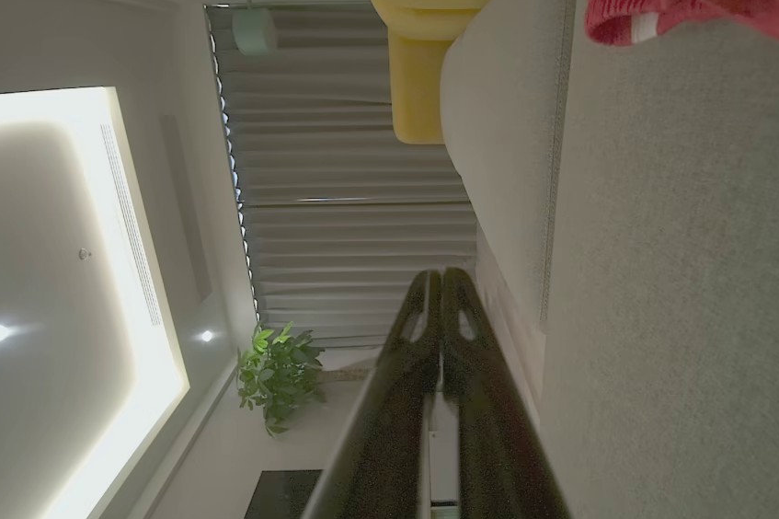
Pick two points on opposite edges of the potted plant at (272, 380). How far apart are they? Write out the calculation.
Real size ≈ 58.9 cm
Endpoints: (237, 384), (318, 376)
Size in the image = sqrt((318 - 237)^2 + (384 - 376)^2) = 81 px
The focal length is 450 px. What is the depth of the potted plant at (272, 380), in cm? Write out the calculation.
Depth = focal length * real size / size in the image = 450 * 58.9 / 81 = 327.2 cm
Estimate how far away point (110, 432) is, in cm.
273.6
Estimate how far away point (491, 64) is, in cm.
83.2
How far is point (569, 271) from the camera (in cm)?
35.5
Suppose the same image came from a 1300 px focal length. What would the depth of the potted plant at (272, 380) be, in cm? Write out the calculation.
Depth = focal length * real size / size in the image = 1300 * 58.9 / 81 = 945.3 cm
